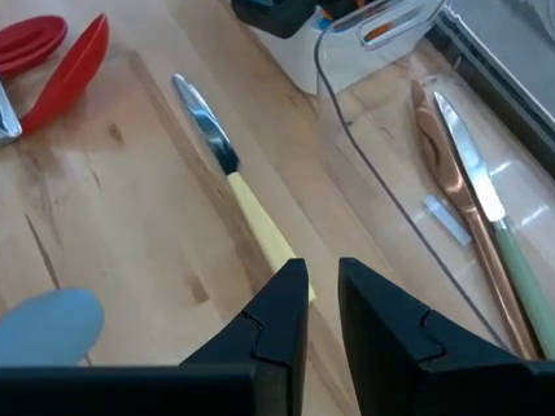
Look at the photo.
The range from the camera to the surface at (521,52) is 35.4 centimetres.
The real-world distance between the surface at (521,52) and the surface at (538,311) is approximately 22.1 centimetres.
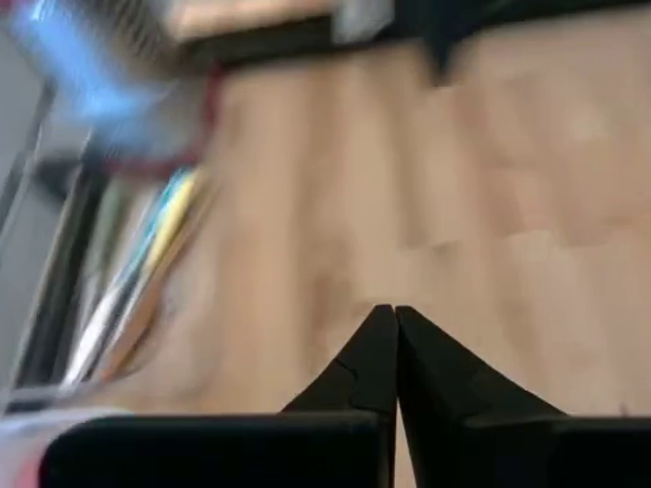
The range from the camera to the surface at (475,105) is 44.9 centimetres.
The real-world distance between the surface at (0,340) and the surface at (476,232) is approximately 43.9 centimetres.
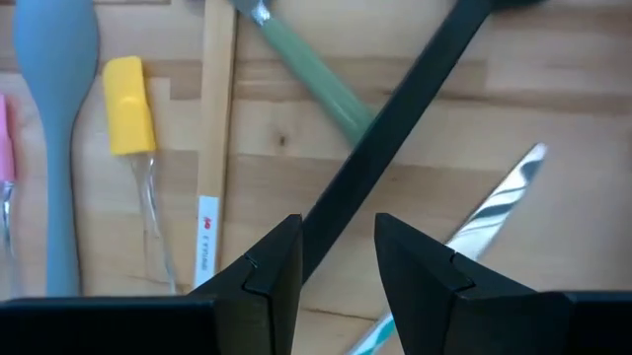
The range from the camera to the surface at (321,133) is 18.5 centimetres.
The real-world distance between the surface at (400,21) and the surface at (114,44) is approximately 17.4 centimetres.
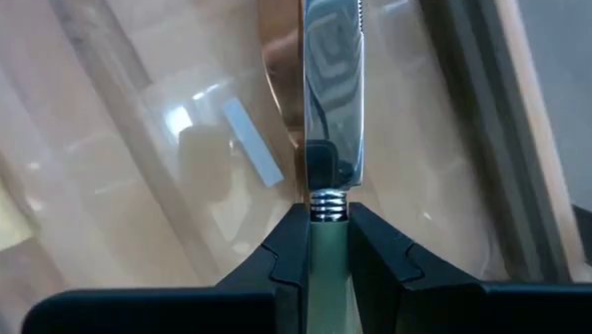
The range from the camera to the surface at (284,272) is 6.3 centimetres.
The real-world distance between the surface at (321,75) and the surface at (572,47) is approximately 13.6 centimetres.
